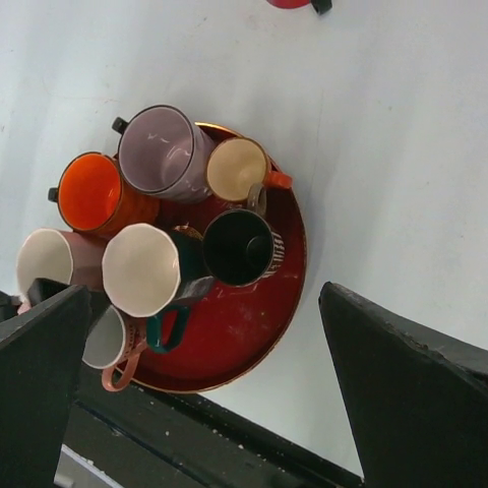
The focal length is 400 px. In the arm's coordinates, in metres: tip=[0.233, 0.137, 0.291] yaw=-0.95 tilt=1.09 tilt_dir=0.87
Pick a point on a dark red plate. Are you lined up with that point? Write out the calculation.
Dark red plate: pixel (236, 325)
Where the gripper would land if lowered straight down: (328, 299)
Error right in the picture ≈ -0.099 m
Error up in the picture ≈ -0.028 m
Picture right, in the arm's axes = (cos(yaw), sin(yaw)) = (cos(-0.95), sin(-0.95)) = (0.582, -0.813)
Picture up, in the arm's axes = (-sin(yaw), cos(yaw)) = (0.813, 0.582)
Move = error right · picture right + error up · picture up = -0.099 · (0.582, -0.813) + (-0.028) · (0.813, 0.582) = (-0.080, 0.064) m
Target = tip + move = (0.233, 0.137) + (-0.080, 0.064) = (0.153, 0.201) m
Length of the move = √((-0.080)² + 0.064²) = 0.102 m
Lined up (within 0.02 m)? 0.102 ≥ 0.02, so no
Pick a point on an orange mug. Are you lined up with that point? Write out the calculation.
Orange mug: pixel (238, 163)
Where the gripper would land if lowered straight down: (328, 299)
Error right in the picture ≈ -0.071 m
Error up in the picture ≈ 0.134 m
Picture right, in the arm's axes = (cos(yaw), sin(yaw)) = (cos(-0.95), sin(-0.95)) = (0.582, -0.813)
Picture up, in the arm's axes = (-sin(yaw), cos(yaw)) = (0.813, 0.582)
Move = error right · picture right + error up · picture up = -0.071 · (0.582, -0.813) + 0.134 · (0.813, 0.582) = (0.068, 0.136) m
Target = tip + move = (0.233, 0.137) + (0.068, 0.136) = (0.301, 0.273) m
Length of the move = √(0.068² + 0.136²) = 0.152 m
Lined up (within 0.02 m)? 0.152 ≥ 0.02, so no
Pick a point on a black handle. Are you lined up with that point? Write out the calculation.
Black handle: pixel (120, 124)
Where the gripper would land if lowered straight down: (328, 299)
Error right in the picture ≈ -0.193 m
Error up in the picture ≈ 0.187 m
Picture right, in the arm's axes = (cos(yaw), sin(yaw)) = (cos(-0.95), sin(-0.95)) = (0.582, -0.813)
Picture up, in the arm's axes = (-sin(yaw), cos(yaw)) = (0.813, 0.582)
Move = error right · picture right + error up · picture up = -0.193 · (0.582, -0.813) + 0.187 · (0.813, 0.582) = (0.040, 0.266) m
Target = tip + move = (0.233, 0.137) + (0.040, 0.266) = (0.273, 0.403) m
Length of the move = √(0.040² + 0.266²) = 0.269 m
Lined up (within 0.02 m)? 0.269 ≥ 0.02, so no
